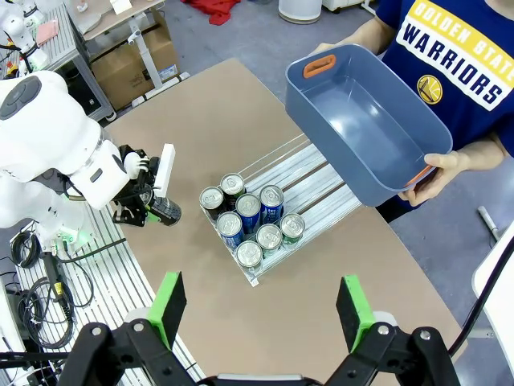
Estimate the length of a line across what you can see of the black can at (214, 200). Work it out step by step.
Actual span ~ 4.8 cm
Opposite edges: (204, 208), (222, 195)
Span in pixels = sqrt((222 - 204)**2 + (208 - 195)**2) = 22 px
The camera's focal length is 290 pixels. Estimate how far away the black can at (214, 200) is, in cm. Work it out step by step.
Distance from the camera = focal length * actual span / span in pixels = 290 * 4.8 / 22 = 63.3 cm
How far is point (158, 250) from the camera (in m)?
0.709
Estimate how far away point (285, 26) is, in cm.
225.4
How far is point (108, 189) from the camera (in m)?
0.345
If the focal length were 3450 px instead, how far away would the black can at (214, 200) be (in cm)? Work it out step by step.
Distance from the camera = focal length * actual span / span in pixels = 3450 * 4.8 / 22 = 752.7 cm
